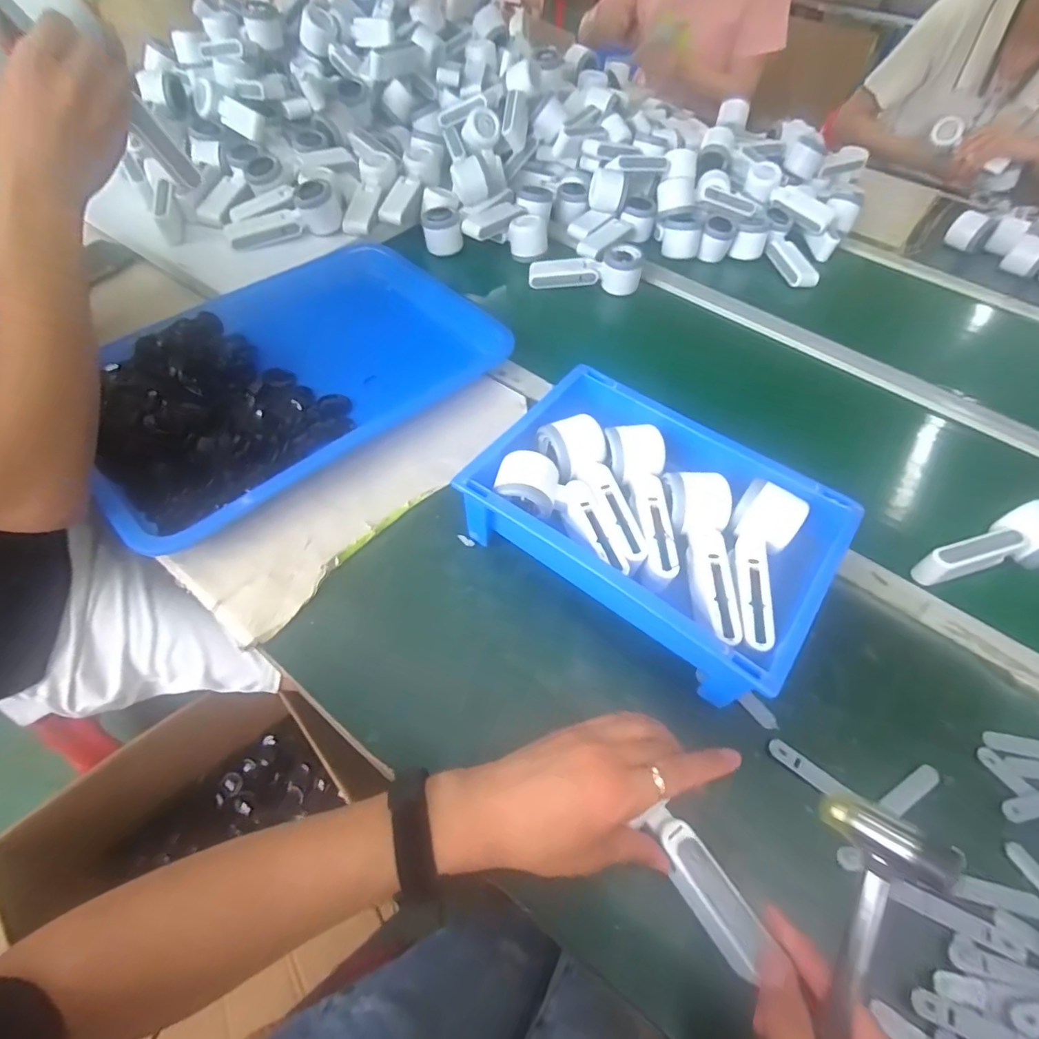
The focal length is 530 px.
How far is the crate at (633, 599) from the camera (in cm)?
50.0
